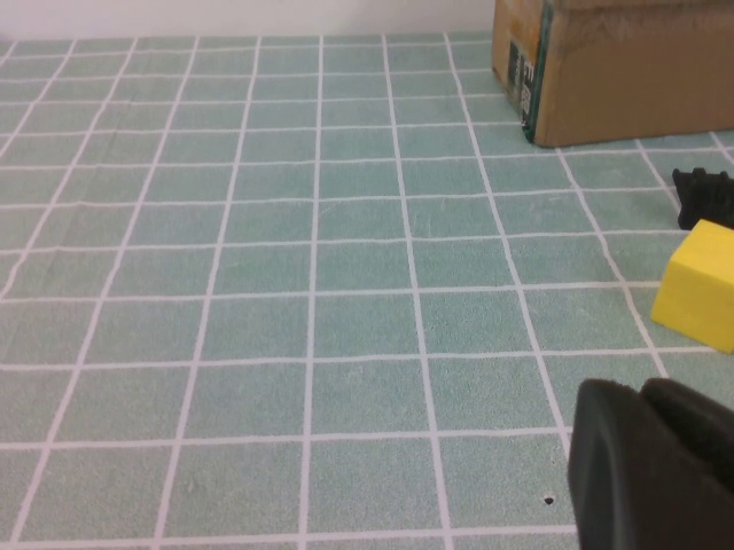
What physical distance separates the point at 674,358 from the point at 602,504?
217 millimetres

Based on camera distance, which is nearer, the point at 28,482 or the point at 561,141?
the point at 28,482

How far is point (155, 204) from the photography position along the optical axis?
38.0 cm

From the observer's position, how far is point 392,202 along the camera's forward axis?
1.240 ft

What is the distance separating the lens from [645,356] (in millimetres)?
292

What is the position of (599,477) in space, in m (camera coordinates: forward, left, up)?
(0.098, -0.033, -0.026)

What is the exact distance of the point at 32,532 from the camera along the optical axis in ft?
0.778

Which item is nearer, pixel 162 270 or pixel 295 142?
pixel 162 270

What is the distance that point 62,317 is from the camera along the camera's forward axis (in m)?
0.315

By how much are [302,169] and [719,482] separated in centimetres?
34.6

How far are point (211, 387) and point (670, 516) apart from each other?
23.3 cm

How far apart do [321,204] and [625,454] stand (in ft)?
1.002

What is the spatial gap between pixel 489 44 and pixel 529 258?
0.830 ft

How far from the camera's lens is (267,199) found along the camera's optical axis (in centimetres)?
38.2

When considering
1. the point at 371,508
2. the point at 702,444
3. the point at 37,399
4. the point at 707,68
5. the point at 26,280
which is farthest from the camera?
the point at 707,68

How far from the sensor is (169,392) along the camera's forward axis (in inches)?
11.08

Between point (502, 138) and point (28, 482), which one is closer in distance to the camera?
point (28, 482)

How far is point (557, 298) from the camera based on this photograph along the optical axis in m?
0.319

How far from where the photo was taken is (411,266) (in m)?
0.338

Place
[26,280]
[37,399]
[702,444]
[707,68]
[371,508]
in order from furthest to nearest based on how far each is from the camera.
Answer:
[707,68]
[26,280]
[37,399]
[371,508]
[702,444]

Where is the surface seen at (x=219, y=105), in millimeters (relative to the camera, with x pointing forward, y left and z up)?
(463, 95, 122)

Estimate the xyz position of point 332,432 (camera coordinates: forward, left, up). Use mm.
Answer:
(265, 12, -54)

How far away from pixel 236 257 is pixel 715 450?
280mm
